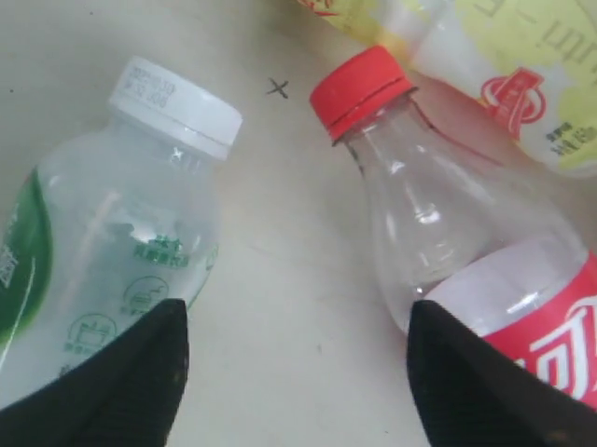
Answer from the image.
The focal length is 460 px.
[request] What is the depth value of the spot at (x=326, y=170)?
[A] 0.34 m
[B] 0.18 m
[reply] B
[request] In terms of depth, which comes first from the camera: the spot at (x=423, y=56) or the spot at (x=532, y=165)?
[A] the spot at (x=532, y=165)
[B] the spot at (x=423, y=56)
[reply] B
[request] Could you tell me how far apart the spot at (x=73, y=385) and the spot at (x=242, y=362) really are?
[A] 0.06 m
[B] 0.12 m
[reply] B
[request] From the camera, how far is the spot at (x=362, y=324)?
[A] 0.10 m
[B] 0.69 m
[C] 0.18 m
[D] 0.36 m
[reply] C
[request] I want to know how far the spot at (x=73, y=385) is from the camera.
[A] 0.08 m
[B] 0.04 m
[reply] A
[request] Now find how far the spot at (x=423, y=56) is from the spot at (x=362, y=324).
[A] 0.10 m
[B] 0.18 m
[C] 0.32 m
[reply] A
